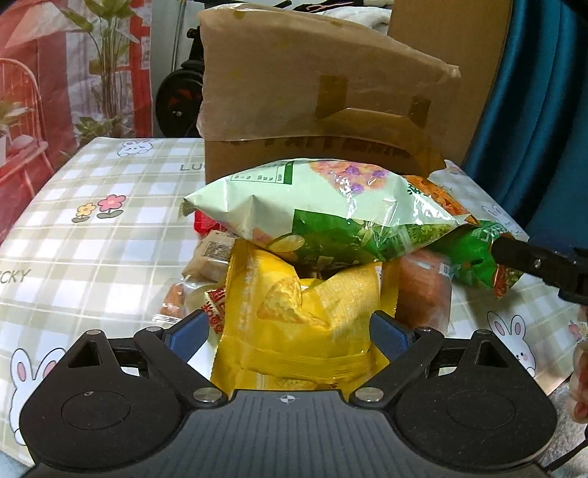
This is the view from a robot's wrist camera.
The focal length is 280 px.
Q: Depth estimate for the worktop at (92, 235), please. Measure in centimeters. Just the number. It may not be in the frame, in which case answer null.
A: 26.4
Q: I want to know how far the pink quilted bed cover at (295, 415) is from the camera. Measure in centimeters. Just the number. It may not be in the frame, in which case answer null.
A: null
